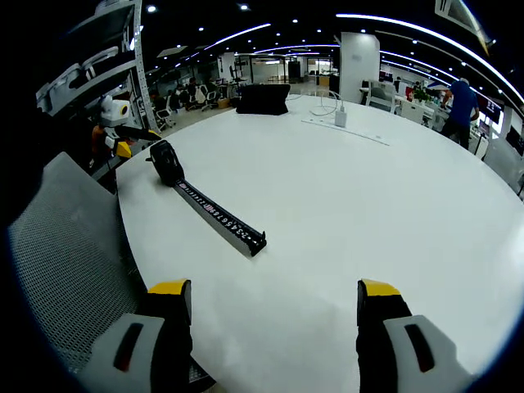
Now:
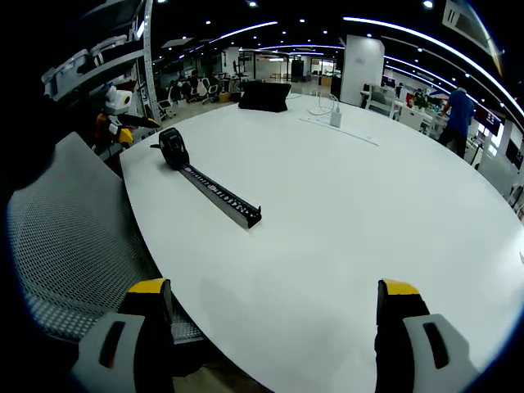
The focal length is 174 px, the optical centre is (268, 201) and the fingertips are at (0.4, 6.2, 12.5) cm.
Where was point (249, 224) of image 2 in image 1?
[252, 252]
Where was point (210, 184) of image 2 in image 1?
[206, 203]
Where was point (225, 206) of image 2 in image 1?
[224, 230]
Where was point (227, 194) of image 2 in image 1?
[225, 215]
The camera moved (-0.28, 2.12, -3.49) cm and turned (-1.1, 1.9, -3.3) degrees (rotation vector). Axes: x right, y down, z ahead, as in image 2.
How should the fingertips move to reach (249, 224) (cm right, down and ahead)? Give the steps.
Match in image 1: (252, 252)
Lens distortion: small
Without the rotation = (252, 252) rotated by (1.1, -1.9, 3.3) degrees = (243, 247)
Disparity in y = 247 − 224 = 23 px
Pixels from centre = 247 − 201 = 46 px
Depth = (focal length × move down − pixels from centre × move ahead) ÷ disparity = (174 × 2.12 − 46 × (-3.49)) ÷ 23 = (368.88 − (-160.54)) ÷ 23 = 529.42 ÷ 23 = 23.0 cm
Right of the camera = (x − centre x) × depth ÷ focal length = (249 − 268) × 23.0 ÷ 174 = -2.5 cm
Down from the camera = (y − centre y) × depth ÷ focal length = (224 − 201) × 23.0 ÷ 174 = 3.0 cm
From the fingertips = (right, down, depth) − fingertips = (-2.5, 3.0, 23.0) − (0.4, 6.2, 12.5) = (-2.9, -3.2, 10.5) cm
If I closed now, would that point be between the fingertips? no
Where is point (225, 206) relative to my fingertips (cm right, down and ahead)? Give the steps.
Match in image 1: (224, 230)
Lens distortion: small
Without the rotation = (224, 230) rotated by (1.1, -1.9, 3.3) degrees = (216, 224)
Disparity in y = 224 − 206 = 18 px
Pixels from centre = 224 − 201 = 23 px
Depth = (focal length × move down − pixels from centre × move ahead) ÷ disparity = (174 × 2.12 − 23 × (-3.49)) ÷ 18 = (368.88 − (-80.27)) ÷ 18 = 449.15 ÷ 18 = 25.0 cm
Right of the camera ≈ -6.3 cm
Down from the camera ≈ 0.8 cm
From the fingertips = (right, down, depth) − fingertips = (-6.3, 0.8, 25.0) − (0.4, 6.2, 12.5) = (-6.7, -5.4, 12.5) cm
If I closed now, would that point be between the fingertips? no
